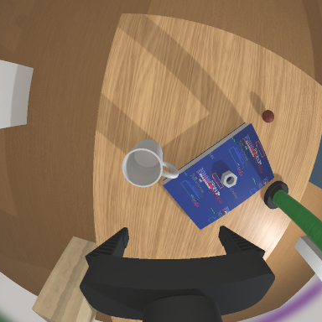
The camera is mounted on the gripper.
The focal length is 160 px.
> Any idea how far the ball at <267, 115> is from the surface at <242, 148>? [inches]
4.1 in
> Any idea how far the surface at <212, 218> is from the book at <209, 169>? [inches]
5.4 in
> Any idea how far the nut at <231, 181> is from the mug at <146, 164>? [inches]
7.9 in
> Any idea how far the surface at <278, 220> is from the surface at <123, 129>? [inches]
22.9 in
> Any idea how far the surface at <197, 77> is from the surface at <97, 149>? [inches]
11.3 in
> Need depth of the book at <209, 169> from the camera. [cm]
33.9 cm
